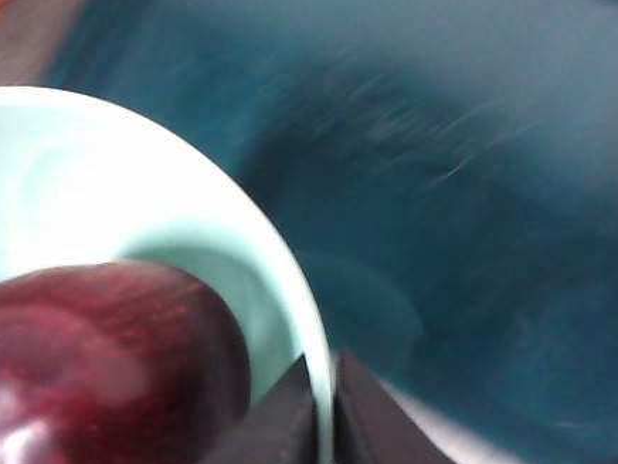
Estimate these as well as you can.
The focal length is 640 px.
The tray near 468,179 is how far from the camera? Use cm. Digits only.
21.9
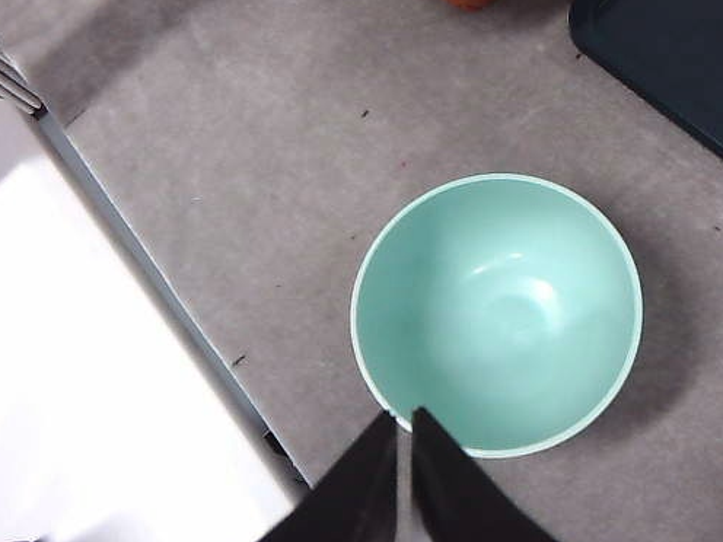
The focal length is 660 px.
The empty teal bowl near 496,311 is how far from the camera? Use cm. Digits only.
32.1
